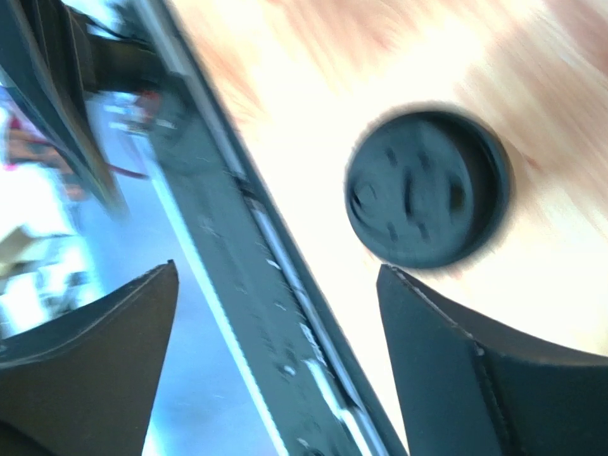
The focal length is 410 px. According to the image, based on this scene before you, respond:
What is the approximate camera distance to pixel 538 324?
0.28 meters

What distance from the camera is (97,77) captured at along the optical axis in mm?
444

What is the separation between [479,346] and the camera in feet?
0.26

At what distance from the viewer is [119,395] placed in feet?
0.32

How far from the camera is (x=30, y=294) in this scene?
946 millimetres

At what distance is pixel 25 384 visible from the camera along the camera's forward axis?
0.197 feet

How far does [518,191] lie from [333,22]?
194 mm

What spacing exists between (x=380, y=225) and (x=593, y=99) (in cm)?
14.3

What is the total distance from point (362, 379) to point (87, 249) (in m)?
0.59

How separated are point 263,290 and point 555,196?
0.924 ft

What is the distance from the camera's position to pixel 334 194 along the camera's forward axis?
36.2cm

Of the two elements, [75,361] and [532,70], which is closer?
[75,361]

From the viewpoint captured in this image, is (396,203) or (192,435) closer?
(396,203)

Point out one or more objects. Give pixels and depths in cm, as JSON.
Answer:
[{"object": "lid", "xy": [427, 188], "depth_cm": 19.6}]

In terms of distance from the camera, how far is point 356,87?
331mm

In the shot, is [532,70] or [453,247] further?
[532,70]

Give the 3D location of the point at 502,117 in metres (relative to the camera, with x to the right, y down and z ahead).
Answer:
(0.126, -0.071, 0.268)

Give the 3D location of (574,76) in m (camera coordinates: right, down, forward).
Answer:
(0.154, -0.087, 0.241)
